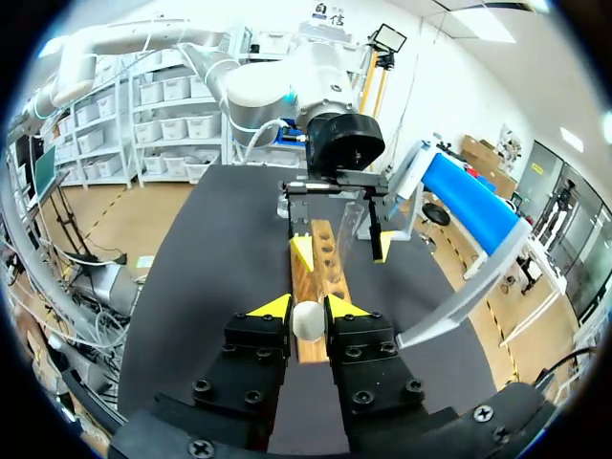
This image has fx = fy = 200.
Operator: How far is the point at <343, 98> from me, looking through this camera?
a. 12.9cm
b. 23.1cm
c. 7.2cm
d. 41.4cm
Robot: b
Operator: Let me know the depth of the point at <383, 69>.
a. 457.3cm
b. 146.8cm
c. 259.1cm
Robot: b
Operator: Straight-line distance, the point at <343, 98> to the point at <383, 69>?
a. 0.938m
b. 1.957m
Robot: b
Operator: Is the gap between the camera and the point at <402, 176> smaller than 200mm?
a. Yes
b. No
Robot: b
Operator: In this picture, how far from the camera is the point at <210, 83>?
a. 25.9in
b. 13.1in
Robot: b
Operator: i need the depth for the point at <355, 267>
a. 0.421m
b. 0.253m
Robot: a
